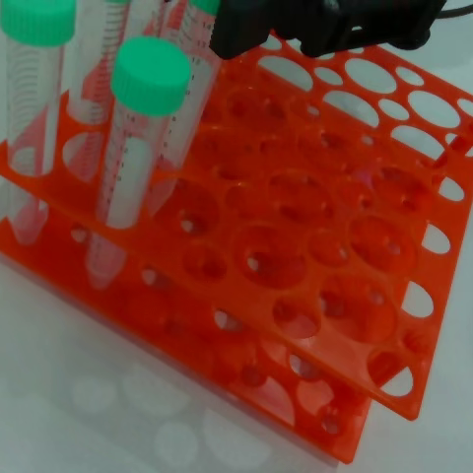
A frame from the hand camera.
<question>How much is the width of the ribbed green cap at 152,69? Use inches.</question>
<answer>I'd put it at 0.7 in.</answer>
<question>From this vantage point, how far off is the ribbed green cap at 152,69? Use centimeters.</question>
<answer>Close to 14.3 cm.</answer>
